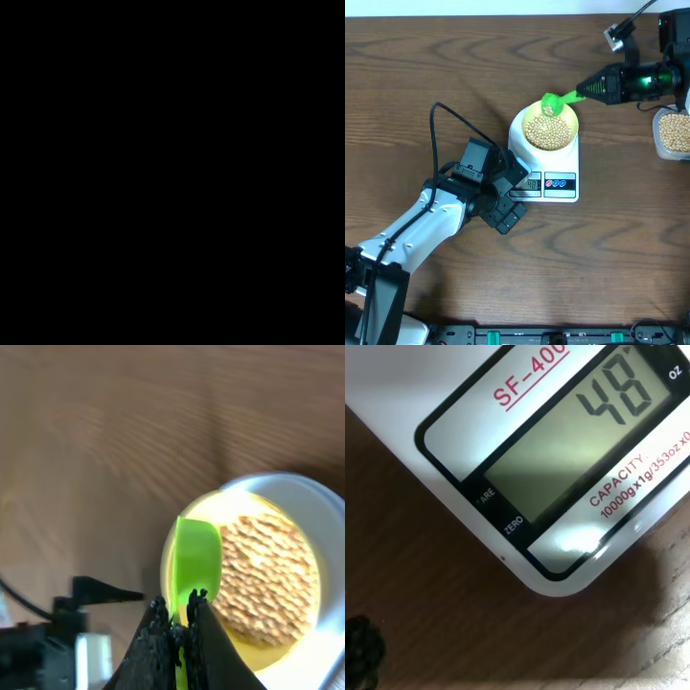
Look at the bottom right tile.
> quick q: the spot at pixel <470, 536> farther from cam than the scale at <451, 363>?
Yes
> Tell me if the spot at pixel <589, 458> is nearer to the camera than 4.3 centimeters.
No
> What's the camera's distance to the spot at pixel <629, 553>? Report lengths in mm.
Roughly 114 millimeters.
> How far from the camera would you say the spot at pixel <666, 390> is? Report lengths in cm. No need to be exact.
The camera is 9 centimeters from the spot at pixel <666, 390>.
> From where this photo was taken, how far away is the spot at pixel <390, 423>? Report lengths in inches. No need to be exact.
It's roughly 4 inches from the lens.
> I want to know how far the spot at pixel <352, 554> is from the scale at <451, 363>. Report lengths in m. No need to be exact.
They're about 0.07 meters apart.
